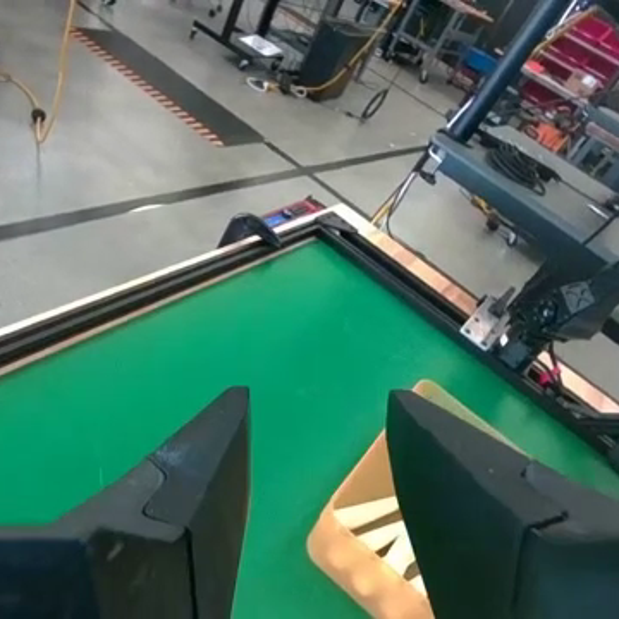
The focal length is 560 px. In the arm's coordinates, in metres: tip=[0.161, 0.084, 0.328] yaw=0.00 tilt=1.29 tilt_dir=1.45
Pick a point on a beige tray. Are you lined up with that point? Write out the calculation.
Beige tray: at (358, 542)
Where the gripper would land if lowered vertically: below the image
Error right in the image ≈ 0.181 m
Error up in the image ≈ 0.162 m
Image right, in the arm's axes = (cos(yaw), sin(yaw)) = (cos(0.00), sin(0.00)) = (1.000, 0.000)
Image up, in the arm's axes = (-sin(yaw), cos(yaw)) = (0.000, 1.000)
Move = error right · image right + error up · image up = 0.181 · (1.000, 0.000) + 0.162 · (0.000, 1.000) = (0.181, 0.162) m
Target = tip + move = (0.161, 0.084) + (0.181, 0.162) = (0.342, 0.246) m
Distance to move = √(0.181² + 0.162²) = 0.243 m
Lined up (within 0.02 m)? 0.243 ≥ 0.02, so no
